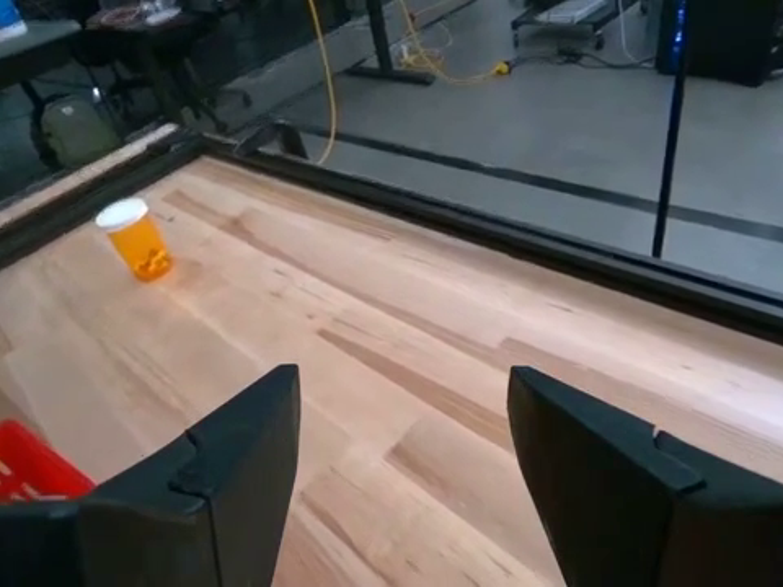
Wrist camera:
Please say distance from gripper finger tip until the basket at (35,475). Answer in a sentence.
The basket lies roughly 28.2 cm from the fingertips.

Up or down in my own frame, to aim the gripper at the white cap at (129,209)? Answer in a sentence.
For pointing at the white cap at (129,209), the required vertical shift in the tool frame is down.

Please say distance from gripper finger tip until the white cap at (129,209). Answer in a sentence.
The white cap at (129,209) lies roughly 43.7 cm from the fingertips.

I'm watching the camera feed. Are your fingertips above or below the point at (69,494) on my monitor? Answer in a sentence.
In the photo, the fingertips are above the point at (69,494).

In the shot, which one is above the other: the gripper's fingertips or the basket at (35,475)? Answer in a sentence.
In the shot, the gripper's fingertips are above the basket at (35,475).

